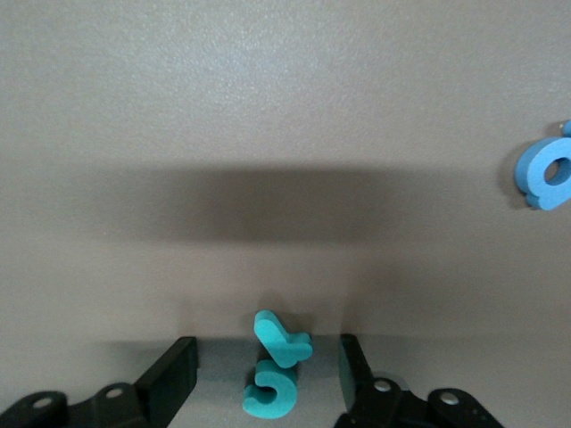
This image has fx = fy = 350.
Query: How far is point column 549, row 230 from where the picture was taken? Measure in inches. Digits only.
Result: 5.6
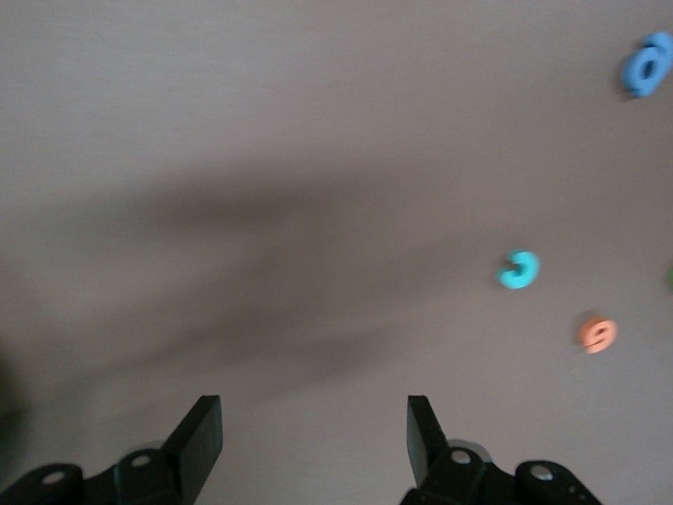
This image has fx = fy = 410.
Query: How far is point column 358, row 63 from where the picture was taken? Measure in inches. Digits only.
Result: 8.0
